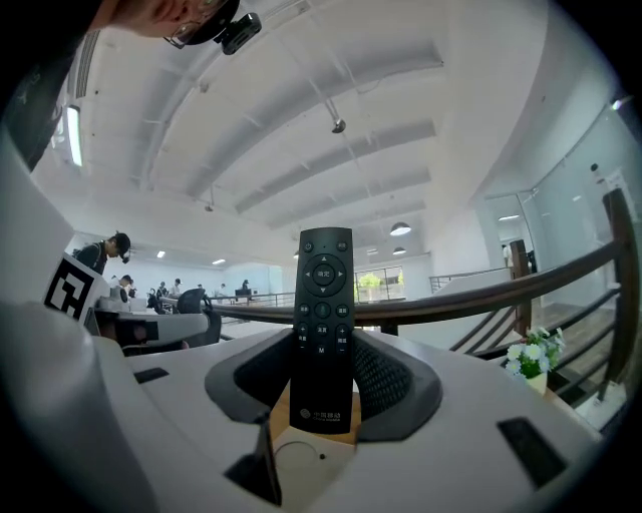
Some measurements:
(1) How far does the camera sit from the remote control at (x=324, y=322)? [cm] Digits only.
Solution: 10.1
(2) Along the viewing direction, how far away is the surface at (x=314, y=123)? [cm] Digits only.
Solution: 219.2
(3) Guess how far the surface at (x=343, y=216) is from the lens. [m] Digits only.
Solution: 5.488
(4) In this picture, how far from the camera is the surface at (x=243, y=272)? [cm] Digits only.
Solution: 565.2
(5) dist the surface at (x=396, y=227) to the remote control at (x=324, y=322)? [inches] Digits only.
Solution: 157.4
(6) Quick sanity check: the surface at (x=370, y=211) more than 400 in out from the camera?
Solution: No
